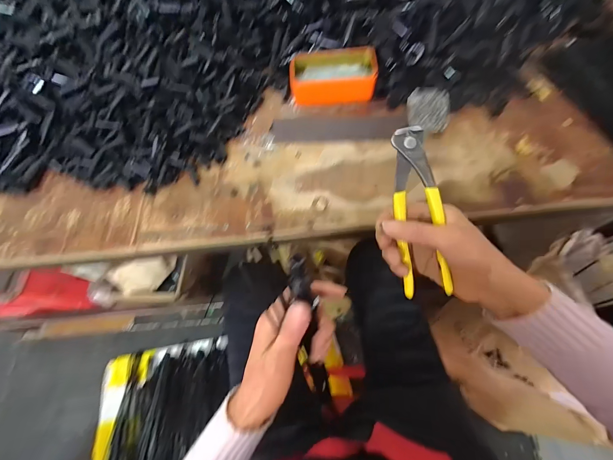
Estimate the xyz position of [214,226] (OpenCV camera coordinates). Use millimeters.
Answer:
(-140, -6, 423)

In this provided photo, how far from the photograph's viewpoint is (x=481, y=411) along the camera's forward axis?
88.9 cm

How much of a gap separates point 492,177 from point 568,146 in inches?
5.36

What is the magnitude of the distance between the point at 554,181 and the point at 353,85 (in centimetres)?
34.2

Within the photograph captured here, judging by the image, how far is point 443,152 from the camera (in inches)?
17.72

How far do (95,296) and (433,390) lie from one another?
97.6 centimetres

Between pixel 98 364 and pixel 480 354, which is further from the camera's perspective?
pixel 98 364

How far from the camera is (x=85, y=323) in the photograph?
3.724 ft

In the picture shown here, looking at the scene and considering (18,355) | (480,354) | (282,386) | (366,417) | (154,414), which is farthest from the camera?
(18,355)

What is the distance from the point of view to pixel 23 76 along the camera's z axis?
47.1 cm

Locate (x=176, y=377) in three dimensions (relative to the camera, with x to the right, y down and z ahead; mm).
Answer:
(-449, 510, 960)

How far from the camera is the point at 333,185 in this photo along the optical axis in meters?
0.439

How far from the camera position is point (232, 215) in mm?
427

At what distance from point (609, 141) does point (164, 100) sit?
2.276ft

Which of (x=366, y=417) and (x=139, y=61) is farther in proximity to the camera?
(x=139, y=61)

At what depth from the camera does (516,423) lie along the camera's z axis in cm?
82.6

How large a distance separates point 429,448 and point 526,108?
1.786 ft

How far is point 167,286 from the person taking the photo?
0.935 metres

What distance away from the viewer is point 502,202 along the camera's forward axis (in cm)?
40.9

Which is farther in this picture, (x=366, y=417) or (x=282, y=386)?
(x=366, y=417)

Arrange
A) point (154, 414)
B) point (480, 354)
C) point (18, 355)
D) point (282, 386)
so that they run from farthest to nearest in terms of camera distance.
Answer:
1. point (18, 355)
2. point (154, 414)
3. point (480, 354)
4. point (282, 386)

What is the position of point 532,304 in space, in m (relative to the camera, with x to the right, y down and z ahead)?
(0.200, 0.066, 0.246)

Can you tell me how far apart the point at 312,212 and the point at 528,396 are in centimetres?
80.7
